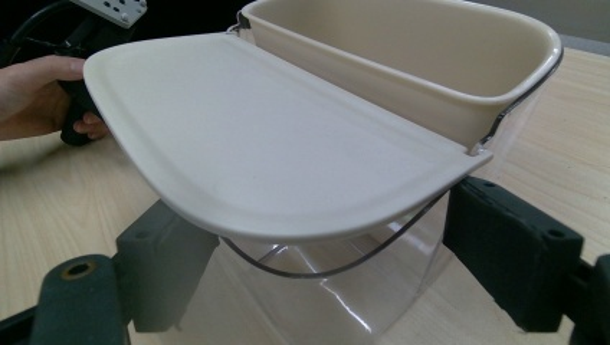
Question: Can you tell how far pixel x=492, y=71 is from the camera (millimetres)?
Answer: Roughly 154 mm from the viewpoint.

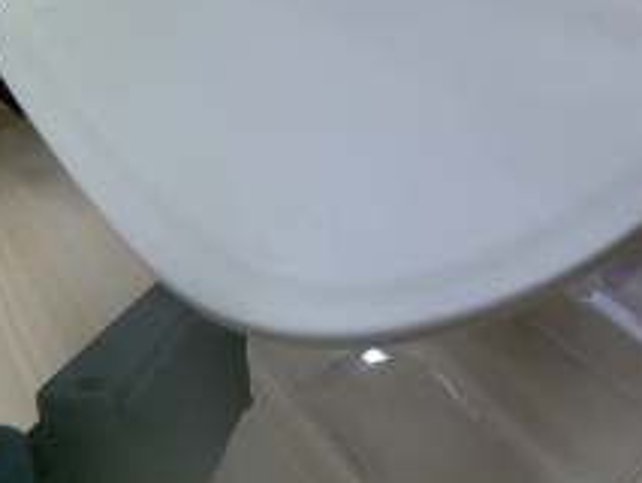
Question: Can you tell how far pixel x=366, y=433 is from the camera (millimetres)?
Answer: Roughly 195 mm from the viewpoint.

